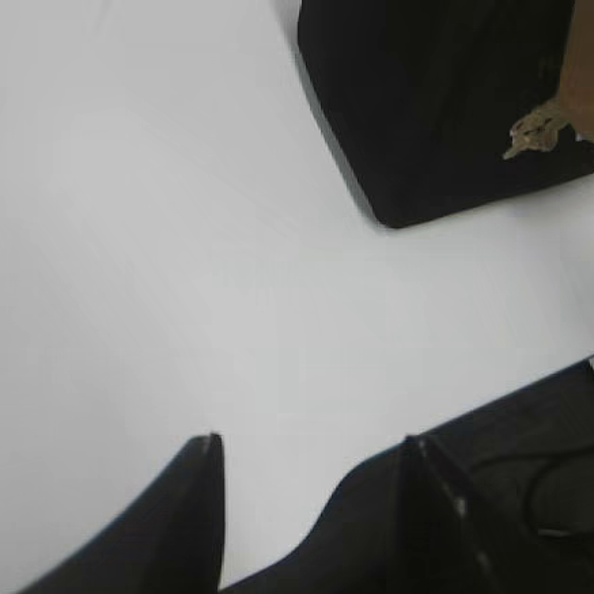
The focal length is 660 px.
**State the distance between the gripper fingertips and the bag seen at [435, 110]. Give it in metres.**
0.205 metres

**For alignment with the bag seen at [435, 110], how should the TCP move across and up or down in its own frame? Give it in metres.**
right by 0.053 metres, up by 0.051 metres

